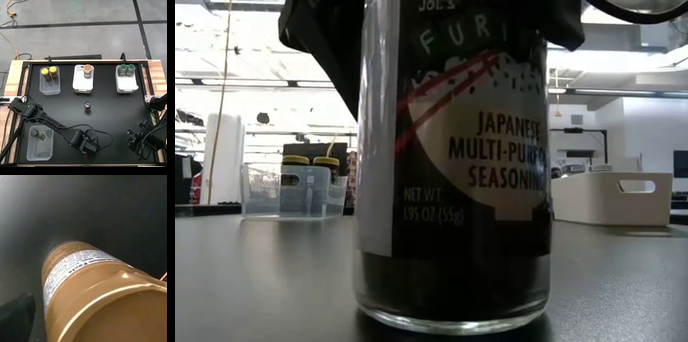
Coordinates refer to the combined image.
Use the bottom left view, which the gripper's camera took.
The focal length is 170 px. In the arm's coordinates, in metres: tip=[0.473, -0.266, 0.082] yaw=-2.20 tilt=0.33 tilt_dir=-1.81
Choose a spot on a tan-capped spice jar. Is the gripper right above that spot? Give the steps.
Tan-capped spice jar: pixel (115, 303)
Going straight down, the gripper lands at: (90, 298)
Gap right in the image: about -0.012 m (measured in the arm's xy plane; from this camera angle, the point appears right of the landing spot)
Gap up in the image: about 0.018 m (measured in the arm's xy plane; from this camera angle, the point appears below the landing spot)
Image right, in the arm's axes = (cos(yaw), sin(yaw)) = (cos(-2.20), sin(-2.20)) = (-0.589, -0.808)
Image up, in the arm's axes = (-sin(yaw), cos(yaw)) = (0.808, -0.589)
Move = gap right * image right + gap up * image up = -0.012 * (-0.589, -0.808) + 0.018 * (0.808, -0.589) = (0.022, -0.001) m
New position = tip + move = (0.473, -0.266) + (0.022, -0.001) = (0.495, -0.267) m
Length of the move = sqrt(0.022^2 + (-0.001)^2) = 0.022 m
Lined up (within 0.02 m)? 0.022 >= 0.02, so no
